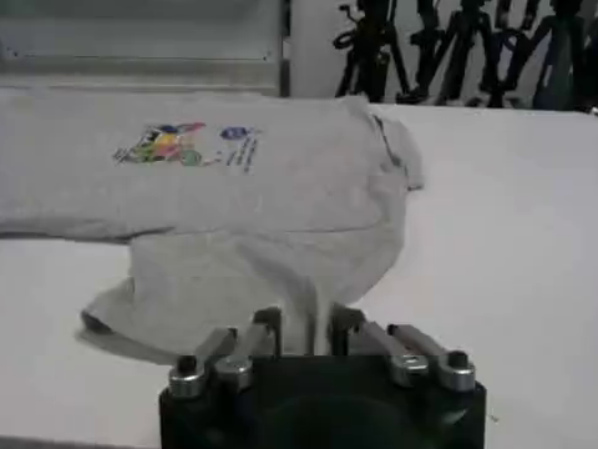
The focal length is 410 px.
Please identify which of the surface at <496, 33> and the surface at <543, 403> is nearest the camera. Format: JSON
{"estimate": "surface at <543, 403>"}
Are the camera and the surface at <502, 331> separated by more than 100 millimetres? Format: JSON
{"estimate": true}
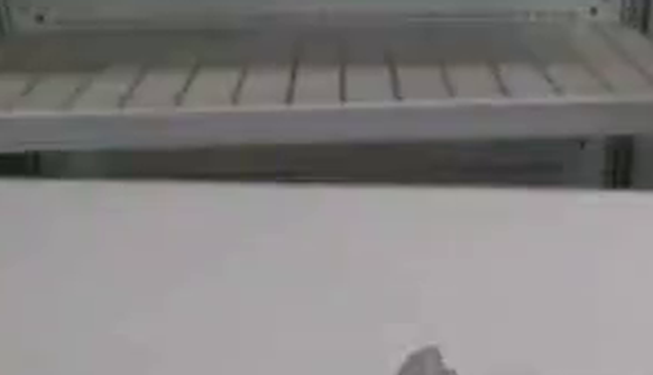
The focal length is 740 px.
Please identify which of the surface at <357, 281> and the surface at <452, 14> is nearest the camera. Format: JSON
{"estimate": "surface at <357, 281>"}
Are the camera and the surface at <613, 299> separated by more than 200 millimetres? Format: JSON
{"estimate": true}
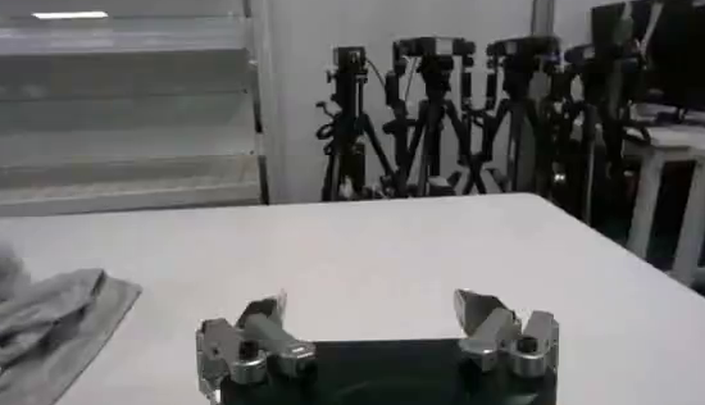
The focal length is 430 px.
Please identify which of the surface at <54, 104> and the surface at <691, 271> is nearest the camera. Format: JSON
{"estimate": "surface at <691, 271>"}
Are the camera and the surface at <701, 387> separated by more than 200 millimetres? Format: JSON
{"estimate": true}
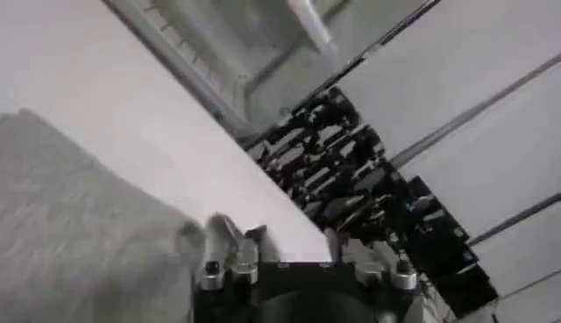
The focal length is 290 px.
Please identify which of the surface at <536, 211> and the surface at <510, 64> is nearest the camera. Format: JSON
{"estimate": "surface at <510, 64>"}
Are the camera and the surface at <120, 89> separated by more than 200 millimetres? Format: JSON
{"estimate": true}
